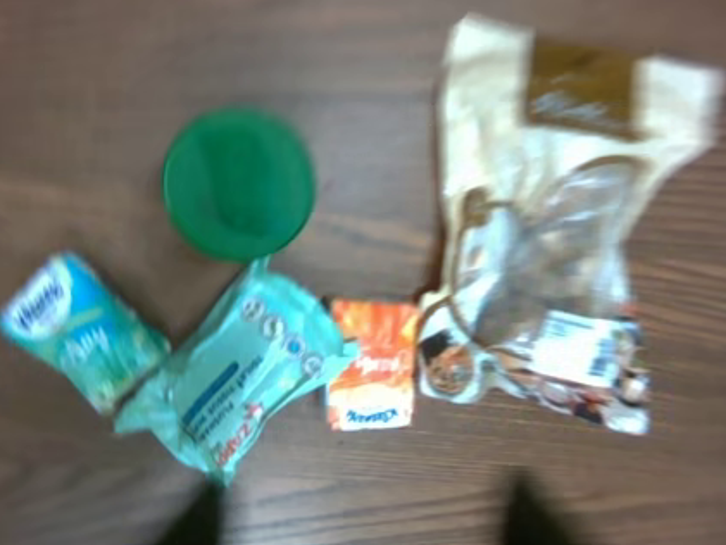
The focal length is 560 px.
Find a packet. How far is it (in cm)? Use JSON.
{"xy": [575, 121], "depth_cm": 30.3}
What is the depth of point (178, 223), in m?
0.233
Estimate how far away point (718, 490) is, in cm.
39.8
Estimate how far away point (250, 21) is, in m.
0.306
